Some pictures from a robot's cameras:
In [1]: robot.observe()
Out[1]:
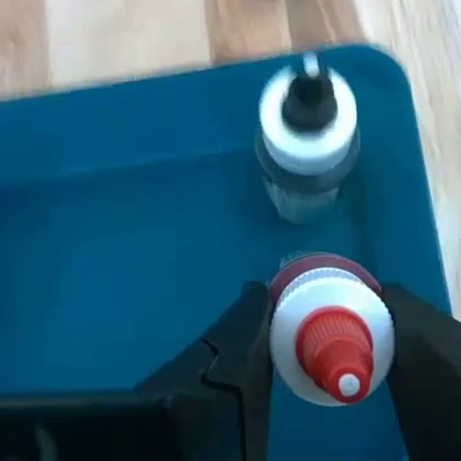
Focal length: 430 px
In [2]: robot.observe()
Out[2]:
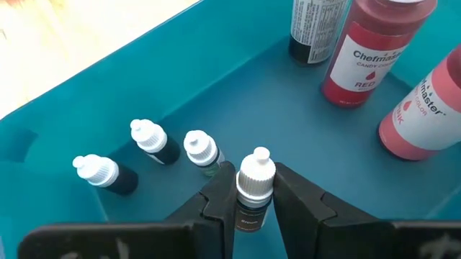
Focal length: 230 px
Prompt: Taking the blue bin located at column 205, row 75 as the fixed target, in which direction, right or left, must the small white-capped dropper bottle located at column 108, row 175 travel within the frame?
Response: right

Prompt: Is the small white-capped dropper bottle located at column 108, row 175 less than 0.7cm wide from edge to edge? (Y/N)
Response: N

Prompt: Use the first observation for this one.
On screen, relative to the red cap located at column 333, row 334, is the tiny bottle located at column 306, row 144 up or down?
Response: up

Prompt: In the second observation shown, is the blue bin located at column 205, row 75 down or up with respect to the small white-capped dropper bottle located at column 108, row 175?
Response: up

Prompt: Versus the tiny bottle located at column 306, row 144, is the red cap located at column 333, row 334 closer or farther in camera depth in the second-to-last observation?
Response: closer

